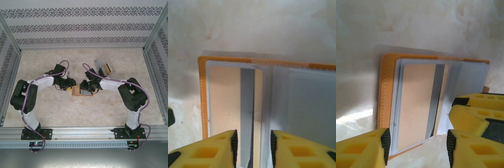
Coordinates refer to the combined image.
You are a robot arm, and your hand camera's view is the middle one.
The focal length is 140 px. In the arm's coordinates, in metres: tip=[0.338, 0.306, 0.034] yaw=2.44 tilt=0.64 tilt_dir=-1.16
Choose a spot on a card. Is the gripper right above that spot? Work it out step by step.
Card: pixel (223, 100)
Spot straight below the gripper: (265, 127)
Error right in the image ~ -0.041 m
Error up in the image ~ 0.015 m
Image right, in the arm's axes = (cos(yaw), sin(yaw)) = (cos(2.44), sin(2.44)) = (-0.764, 0.645)
Image up, in the arm's axes = (-sin(yaw), cos(yaw)) = (-0.645, -0.764)
Move = error right * image right + error up * image up = -0.041 * (-0.764, 0.645) + 0.015 * (-0.645, -0.764) = (0.022, -0.038) m
New position = tip + move = (0.338, 0.306) + (0.022, -0.038) = (0.360, 0.268) m
Length of the move = sqrt(0.022**2 + (-0.038)**2) = 0.044 m
Lined up (within 0.02 m)? 0.044 >= 0.02, so no
